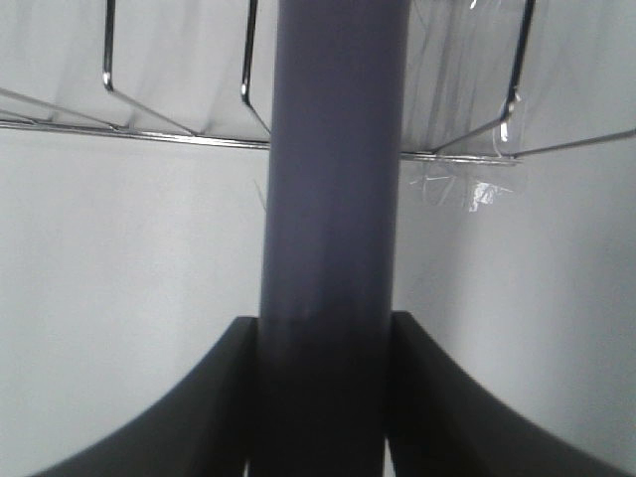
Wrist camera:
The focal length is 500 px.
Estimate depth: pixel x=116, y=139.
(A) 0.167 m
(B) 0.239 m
B

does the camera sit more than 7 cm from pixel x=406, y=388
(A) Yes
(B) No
A

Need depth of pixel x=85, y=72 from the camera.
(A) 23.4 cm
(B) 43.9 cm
A

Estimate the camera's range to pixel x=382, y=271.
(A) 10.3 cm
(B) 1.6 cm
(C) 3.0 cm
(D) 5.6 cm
A

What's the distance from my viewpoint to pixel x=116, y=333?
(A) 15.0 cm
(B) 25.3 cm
B

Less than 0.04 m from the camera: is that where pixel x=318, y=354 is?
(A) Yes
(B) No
B

